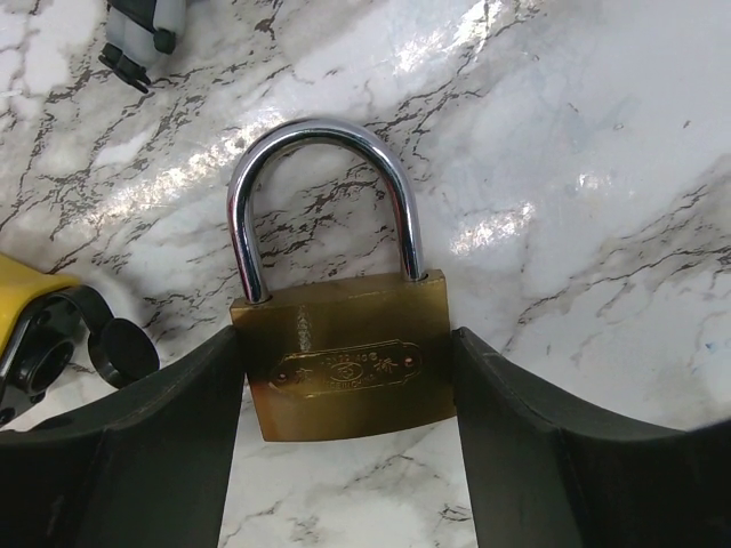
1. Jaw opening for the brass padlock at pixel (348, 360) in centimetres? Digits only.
5.5
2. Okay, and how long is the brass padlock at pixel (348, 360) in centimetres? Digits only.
9.7
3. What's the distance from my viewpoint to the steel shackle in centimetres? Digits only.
12.6
